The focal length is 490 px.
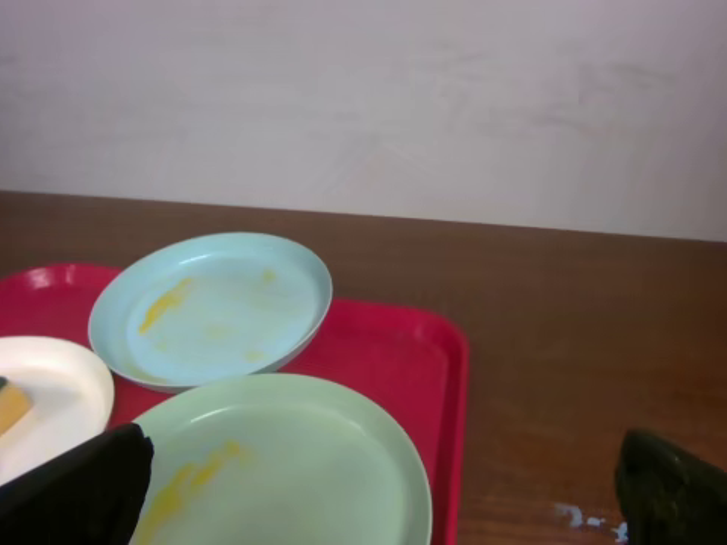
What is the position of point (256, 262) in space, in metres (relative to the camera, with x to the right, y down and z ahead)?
(-0.099, -0.009, 0.462)

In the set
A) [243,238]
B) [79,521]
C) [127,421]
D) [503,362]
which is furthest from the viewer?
[243,238]

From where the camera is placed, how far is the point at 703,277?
503 mm

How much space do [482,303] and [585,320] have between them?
92 mm

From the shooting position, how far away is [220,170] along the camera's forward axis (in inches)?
25.04

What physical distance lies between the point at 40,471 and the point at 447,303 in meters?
0.403

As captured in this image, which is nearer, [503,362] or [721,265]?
[503,362]

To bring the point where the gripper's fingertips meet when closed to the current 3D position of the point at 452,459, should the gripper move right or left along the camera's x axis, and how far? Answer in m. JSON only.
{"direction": "right", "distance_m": 0.048}

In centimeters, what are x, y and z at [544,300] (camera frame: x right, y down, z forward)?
(17.2, 2.7, 46.1)

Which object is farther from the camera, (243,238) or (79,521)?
(243,238)

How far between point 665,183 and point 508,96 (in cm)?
21.6

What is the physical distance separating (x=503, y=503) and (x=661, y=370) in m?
0.191

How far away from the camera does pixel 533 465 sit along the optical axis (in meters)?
0.297

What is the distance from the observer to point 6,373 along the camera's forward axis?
0.354m

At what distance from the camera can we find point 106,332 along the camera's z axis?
0.382m

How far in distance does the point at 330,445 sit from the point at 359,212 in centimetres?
38.1

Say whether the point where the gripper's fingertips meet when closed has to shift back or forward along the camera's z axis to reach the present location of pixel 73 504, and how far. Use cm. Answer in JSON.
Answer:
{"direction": "back", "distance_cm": 2.0}

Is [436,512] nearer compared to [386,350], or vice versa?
[436,512]

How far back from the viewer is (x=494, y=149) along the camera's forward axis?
0.571 metres

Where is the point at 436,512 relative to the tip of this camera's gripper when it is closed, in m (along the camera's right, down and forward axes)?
(0.037, 0.096, 0.170)

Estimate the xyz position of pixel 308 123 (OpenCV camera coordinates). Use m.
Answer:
(-0.066, -0.179, 0.590)

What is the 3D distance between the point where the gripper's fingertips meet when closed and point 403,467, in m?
0.201

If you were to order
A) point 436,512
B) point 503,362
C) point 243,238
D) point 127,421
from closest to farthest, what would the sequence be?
1. point 436,512
2. point 127,421
3. point 503,362
4. point 243,238

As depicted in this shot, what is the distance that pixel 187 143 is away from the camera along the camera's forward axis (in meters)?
0.625

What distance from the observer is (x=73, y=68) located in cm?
59.9

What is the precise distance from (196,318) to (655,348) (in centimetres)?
38.1

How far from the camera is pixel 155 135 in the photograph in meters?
0.625
